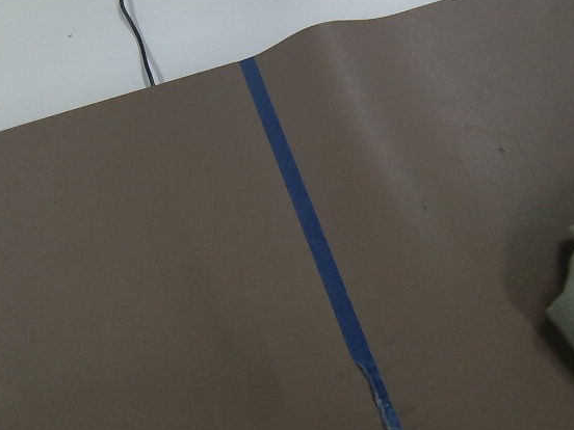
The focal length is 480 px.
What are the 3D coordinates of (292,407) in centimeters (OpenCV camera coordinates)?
(0.3, 9.5, 23.8)

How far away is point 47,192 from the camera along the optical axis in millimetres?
289

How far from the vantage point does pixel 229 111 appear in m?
0.302

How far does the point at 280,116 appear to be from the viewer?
0.977 feet

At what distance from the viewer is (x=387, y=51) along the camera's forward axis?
0.312 m

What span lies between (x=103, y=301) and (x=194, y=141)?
0.346ft

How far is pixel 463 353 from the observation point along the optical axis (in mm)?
241

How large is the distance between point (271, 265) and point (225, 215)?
0.132ft

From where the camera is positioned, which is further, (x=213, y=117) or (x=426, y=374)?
(x=213, y=117)

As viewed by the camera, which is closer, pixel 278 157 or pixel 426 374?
pixel 426 374

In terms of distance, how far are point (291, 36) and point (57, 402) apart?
252 mm

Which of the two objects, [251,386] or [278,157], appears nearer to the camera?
[251,386]

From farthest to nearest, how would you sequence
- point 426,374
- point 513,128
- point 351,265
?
point 513,128 > point 351,265 > point 426,374

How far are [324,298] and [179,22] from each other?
33.3 centimetres

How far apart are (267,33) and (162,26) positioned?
101 millimetres

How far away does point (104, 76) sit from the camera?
444mm

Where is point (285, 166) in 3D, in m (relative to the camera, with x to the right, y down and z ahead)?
(-0.001, -0.029, 0.285)

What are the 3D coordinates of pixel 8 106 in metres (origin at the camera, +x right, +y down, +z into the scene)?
(-0.246, -0.096, 0.436)

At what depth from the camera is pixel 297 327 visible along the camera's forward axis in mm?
252

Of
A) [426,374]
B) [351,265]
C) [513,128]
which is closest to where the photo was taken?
[426,374]

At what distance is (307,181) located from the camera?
282 mm

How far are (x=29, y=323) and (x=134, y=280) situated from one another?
5.8 cm

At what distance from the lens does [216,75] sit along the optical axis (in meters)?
0.312
